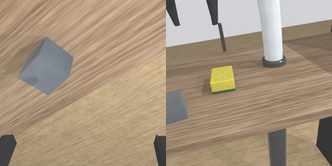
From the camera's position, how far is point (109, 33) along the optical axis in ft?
0.968

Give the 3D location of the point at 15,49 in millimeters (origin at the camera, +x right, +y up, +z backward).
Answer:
(-105, 52, -328)

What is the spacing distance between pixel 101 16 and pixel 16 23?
0.402ft

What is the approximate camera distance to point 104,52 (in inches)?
12.49

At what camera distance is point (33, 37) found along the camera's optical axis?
0.311 metres

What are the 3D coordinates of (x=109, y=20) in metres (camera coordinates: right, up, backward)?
(0.038, 0.089, -0.282)

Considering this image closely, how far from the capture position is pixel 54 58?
28.8cm

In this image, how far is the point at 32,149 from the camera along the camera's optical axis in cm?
222.6

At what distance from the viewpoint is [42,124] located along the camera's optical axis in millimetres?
1930

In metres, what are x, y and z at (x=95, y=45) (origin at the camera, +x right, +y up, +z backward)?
(0.019, 0.059, -0.310)

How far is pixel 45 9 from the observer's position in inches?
11.09

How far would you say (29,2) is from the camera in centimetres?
27.7

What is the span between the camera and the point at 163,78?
4.804ft
